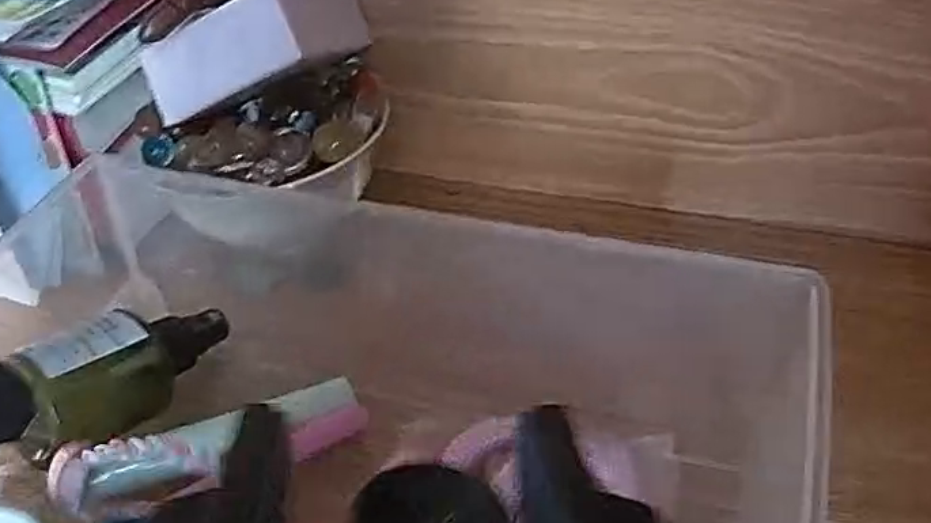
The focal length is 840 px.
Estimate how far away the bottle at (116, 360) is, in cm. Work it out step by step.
Real span ≈ 3.7 cm
Endpoints: (97, 318), (143, 420)
Span in pixels = √((143 - 97)² + (420 - 318)²) = 112 px
Distance = focal length × real span / span in pixels = 840 × 3.7 / 112 = 27.8 cm
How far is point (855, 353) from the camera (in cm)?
28.6
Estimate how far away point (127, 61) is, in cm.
33.7
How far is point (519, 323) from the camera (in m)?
0.27
